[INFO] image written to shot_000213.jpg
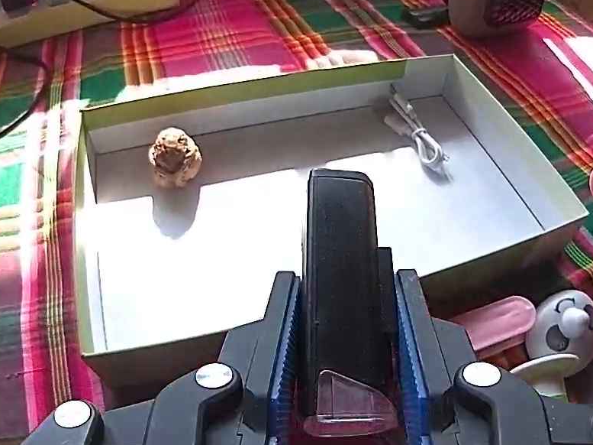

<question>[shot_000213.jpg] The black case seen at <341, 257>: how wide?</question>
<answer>1.9 cm</answer>
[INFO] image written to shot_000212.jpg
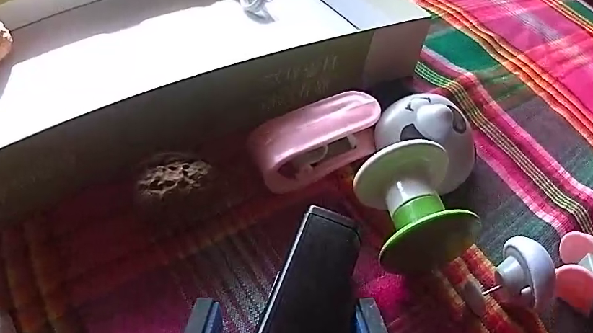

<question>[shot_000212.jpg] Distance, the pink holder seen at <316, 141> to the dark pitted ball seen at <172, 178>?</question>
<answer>4.8 cm</answer>
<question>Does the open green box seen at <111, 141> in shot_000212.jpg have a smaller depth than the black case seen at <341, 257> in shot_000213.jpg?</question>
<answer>No</answer>
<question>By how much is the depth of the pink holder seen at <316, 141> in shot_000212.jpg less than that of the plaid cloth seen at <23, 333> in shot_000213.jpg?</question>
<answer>3.0 cm</answer>
